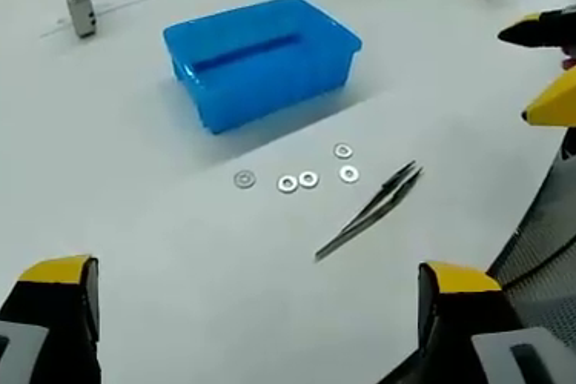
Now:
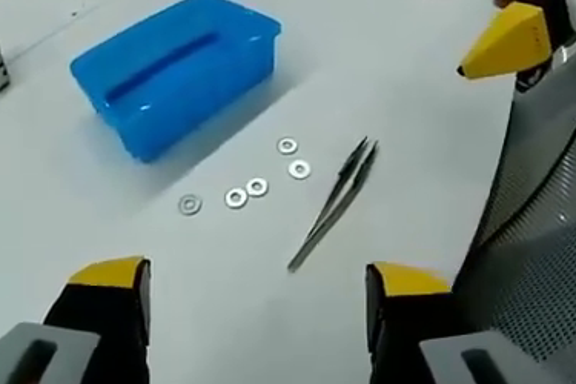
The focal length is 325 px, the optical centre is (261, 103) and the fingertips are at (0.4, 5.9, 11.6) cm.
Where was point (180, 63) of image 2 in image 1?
[264, 55]
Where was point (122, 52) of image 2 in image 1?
[212, 32]
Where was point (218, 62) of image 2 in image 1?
[298, 62]
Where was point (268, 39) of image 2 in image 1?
[347, 52]
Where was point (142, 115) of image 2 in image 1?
[221, 92]
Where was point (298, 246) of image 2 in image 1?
[329, 239]
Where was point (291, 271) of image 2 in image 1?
[317, 259]
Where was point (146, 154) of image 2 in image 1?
[217, 127]
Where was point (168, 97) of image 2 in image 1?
[248, 82]
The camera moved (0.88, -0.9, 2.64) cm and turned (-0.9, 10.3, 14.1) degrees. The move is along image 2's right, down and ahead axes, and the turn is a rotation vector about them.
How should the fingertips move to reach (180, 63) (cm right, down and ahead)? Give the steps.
Match in image 1: (264, 55)
Lens distortion: too large to triangulate
Depth ≈ 33.0 cm
Right of the camera ≈ -8.5 cm
Down from the camera ≈ -4.2 cm
Offset = (right, down, depth) - fingertips = (-8.5, -4.2, 33.0) - (0.4, 5.9, 11.6) = (-8.9, -10.1, 21.4) cm
Between the fingers? no
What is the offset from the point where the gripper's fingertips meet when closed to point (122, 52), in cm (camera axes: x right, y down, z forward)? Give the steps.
Match in image 1: (212, 32)
Lens distortion: too large to triangulate
Depth ≈ 29.4 cm
Right of the camera ≈ -13.6 cm
Down from the camera ≈ -5.0 cm
Offset = (right, down, depth) - fingertips = (-13.6, -5.0, 29.4) - (0.4, 5.9, 11.6) = (-14.0, -10.9, 17.8) cm
Between the fingers? no
